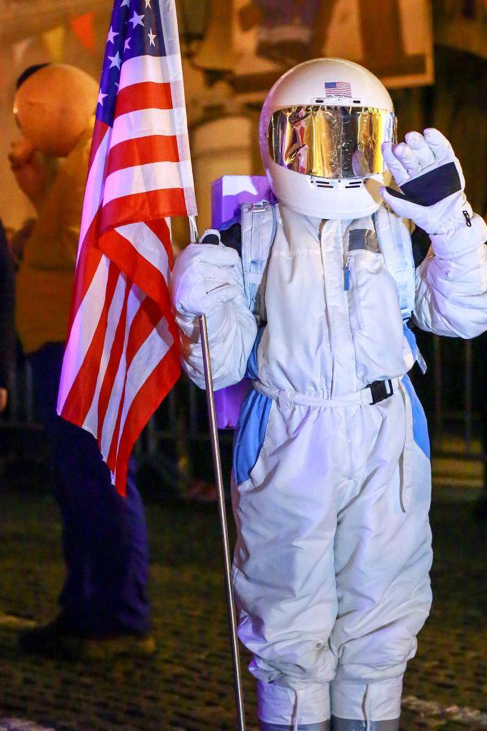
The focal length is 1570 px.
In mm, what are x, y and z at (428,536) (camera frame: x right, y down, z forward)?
(429, 397, 3643)

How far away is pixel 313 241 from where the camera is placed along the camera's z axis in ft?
11.7

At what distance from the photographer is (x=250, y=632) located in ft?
11.7

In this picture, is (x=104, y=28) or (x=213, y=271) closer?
(x=213, y=271)

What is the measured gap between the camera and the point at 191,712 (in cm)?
463

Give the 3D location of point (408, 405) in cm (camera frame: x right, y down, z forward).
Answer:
(38, 9, 363)

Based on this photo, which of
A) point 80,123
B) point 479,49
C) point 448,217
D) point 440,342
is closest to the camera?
point 448,217

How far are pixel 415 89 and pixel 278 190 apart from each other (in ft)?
29.8

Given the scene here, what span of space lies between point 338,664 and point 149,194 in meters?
1.17

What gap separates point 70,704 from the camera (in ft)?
15.5

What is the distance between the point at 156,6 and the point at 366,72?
0.52m

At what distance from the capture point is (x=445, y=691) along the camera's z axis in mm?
4837

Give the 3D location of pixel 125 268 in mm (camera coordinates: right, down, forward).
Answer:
(-278, -228, 3718)

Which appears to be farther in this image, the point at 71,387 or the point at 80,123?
the point at 80,123

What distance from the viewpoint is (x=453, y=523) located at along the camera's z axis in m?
8.09

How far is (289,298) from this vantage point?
351 centimetres

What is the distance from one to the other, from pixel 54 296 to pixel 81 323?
141 centimetres

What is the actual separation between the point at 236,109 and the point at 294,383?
28.9ft

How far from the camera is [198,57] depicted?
39.8ft

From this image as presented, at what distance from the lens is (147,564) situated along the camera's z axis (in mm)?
5294

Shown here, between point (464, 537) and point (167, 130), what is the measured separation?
14.5 feet

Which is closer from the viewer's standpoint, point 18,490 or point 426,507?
point 426,507

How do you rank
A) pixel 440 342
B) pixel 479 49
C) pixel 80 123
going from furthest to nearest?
1. pixel 479 49
2. pixel 440 342
3. pixel 80 123
